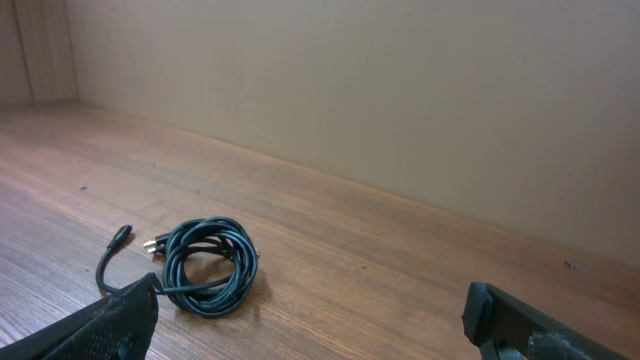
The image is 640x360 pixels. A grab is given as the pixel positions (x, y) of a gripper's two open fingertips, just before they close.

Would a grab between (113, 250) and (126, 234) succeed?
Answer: No

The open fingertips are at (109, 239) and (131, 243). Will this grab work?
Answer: Yes

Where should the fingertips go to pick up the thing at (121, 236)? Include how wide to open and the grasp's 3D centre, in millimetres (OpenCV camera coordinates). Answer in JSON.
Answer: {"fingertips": [[107, 240], [132, 244]], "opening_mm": 31, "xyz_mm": [-235, 75, 385]}

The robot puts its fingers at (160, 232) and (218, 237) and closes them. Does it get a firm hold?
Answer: No

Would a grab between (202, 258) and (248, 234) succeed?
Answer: Yes

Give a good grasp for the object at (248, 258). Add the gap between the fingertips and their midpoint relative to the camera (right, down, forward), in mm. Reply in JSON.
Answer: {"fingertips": [[222, 270], [265, 267]], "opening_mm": 45, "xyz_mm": [-78, 98, 352]}

